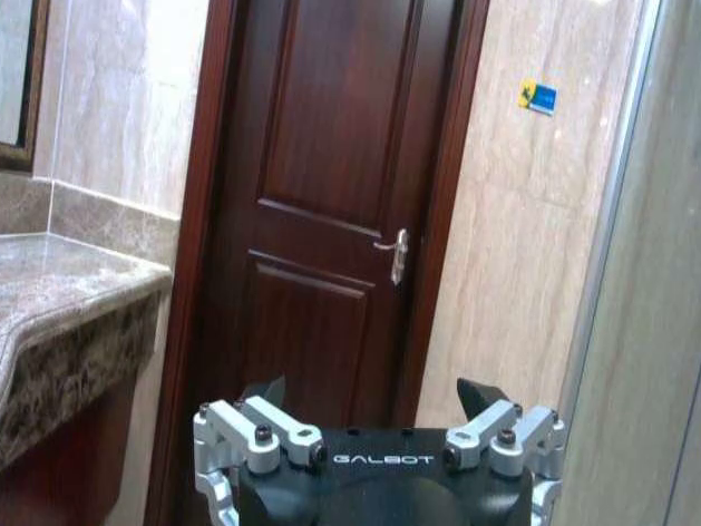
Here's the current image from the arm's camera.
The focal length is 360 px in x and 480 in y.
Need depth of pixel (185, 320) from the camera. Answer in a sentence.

From where the picture was taken, pixel (185, 320) is about 1107 millimetres away.

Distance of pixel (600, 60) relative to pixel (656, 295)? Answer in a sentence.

The distance of pixel (656, 295) from pixel (600, 60) is about 600 millimetres.

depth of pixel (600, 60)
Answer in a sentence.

Along the camera's viewing axis, pixel (600, 60) is 1182 millimetres out.

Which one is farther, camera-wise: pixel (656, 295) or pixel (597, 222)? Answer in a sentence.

Of pixel (656, 295) and pixel (597, 222), the more distant from the viewpoint is pixel (597, 222).

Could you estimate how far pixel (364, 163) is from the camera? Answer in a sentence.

Pixel (364, 163) lies at roughly 1234 millimetres from the camera.

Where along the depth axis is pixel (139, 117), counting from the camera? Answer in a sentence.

Pixel (139, 117) lies at roughly 1095 millimetres from the camera.

